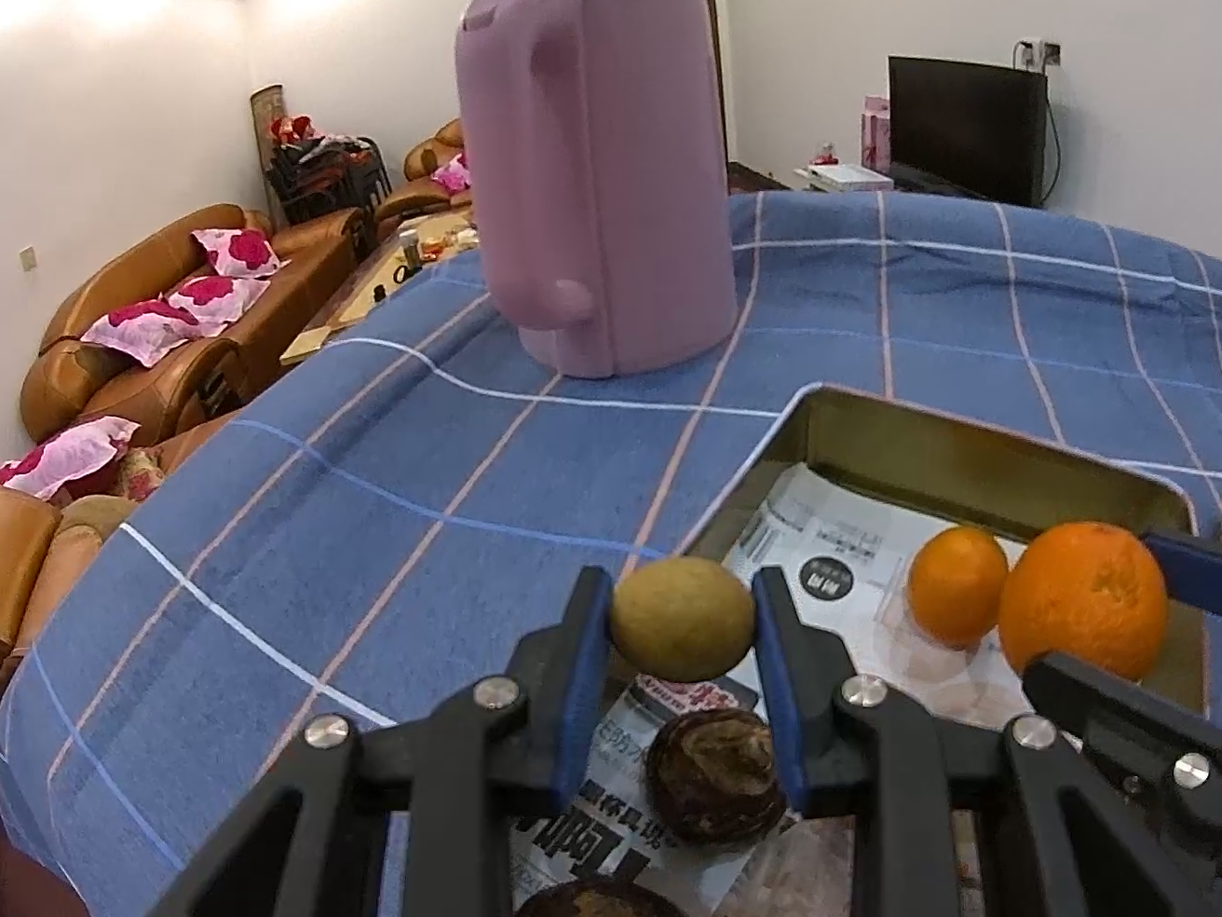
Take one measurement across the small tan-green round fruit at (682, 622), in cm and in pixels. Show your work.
True size ≈ 2.5 cm
Edges: (682, 556), (682, 682)
Apparent size = 682 − 556 = 126 px
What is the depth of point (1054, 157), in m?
1.26
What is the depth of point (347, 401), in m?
0.26
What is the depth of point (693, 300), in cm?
30.8
